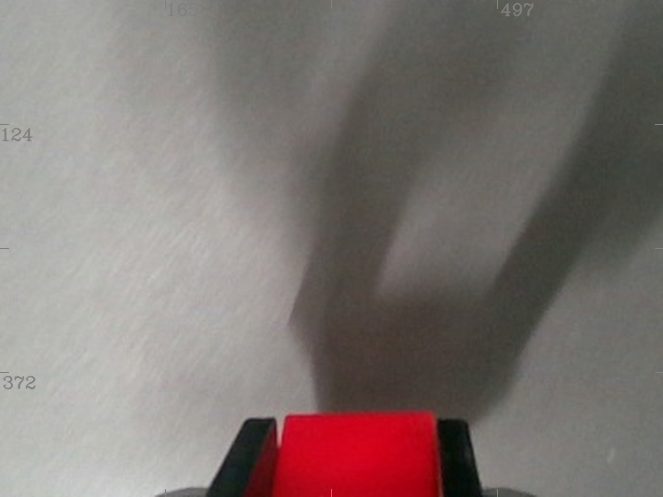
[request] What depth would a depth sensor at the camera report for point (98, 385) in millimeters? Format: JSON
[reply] {"estimate_mm": 179}
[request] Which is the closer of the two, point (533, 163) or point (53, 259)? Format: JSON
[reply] {"estimate": "point (533, 163)"}
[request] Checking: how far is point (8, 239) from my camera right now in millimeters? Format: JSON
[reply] {"estimate_mm": 155}
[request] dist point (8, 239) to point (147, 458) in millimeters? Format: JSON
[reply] {"estimate_mm": 72}
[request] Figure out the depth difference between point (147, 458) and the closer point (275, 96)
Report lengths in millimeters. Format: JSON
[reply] {"estimate_mm": 62}
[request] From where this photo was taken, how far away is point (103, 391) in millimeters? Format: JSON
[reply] {"estimate_mm": 180}
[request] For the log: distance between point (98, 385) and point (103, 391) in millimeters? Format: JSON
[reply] {"estimate_mm": 2}
